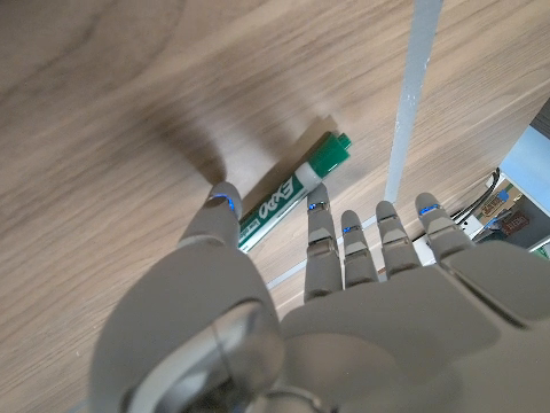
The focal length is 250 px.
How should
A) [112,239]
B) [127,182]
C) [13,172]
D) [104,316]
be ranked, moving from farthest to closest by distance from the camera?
[104,316] → [112,239] → [127,182] → [13,172]

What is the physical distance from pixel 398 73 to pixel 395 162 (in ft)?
0.30

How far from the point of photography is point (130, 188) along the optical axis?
0.14 meters

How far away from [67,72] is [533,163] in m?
1.67

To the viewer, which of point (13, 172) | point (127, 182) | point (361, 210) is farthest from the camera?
point (361, 210)

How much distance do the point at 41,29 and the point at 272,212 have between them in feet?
0.40

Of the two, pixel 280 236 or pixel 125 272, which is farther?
pixel 280 236

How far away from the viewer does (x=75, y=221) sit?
0.444 feet

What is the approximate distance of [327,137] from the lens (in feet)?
0.54

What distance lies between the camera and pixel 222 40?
10.4 centimetres

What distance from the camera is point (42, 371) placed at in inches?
8.84

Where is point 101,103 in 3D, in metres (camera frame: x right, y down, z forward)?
(-0.065, -0.035, 0.104)

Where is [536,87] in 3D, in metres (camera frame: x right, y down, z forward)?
(0.270, -0.112, 0.242)

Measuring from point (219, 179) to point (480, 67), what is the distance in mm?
205

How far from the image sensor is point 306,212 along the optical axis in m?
0.22

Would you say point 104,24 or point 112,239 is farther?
point 112,239

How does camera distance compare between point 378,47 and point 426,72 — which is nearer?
point 378,47

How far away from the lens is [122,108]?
108 mm

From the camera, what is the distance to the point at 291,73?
0.411 feet

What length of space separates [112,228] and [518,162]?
5.433ft

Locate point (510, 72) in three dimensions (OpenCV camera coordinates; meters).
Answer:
(0.200, -0.104, 0.202)

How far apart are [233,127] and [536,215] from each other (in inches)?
89.59

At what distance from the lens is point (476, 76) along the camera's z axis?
186mm
